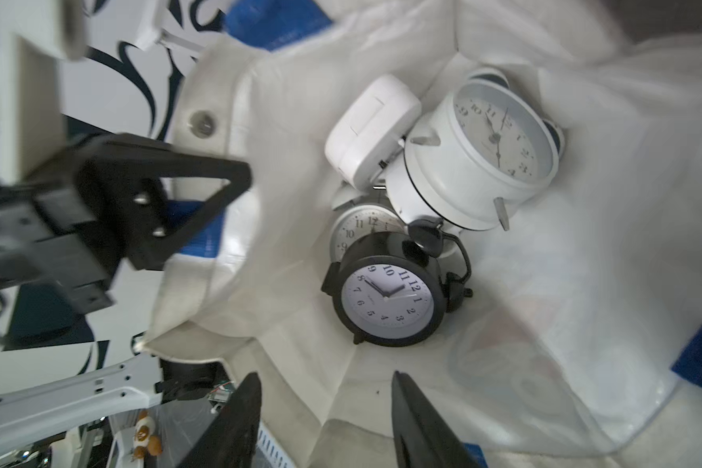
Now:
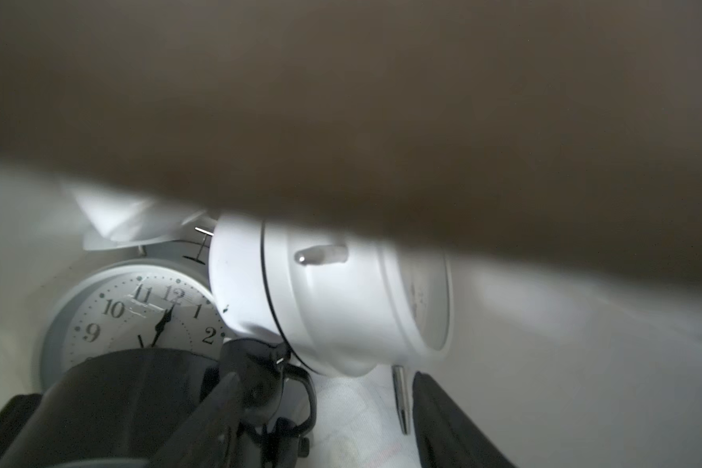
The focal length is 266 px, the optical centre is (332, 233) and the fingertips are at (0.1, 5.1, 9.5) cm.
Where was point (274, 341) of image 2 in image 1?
[433, 219]
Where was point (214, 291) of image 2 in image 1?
[393, 205]
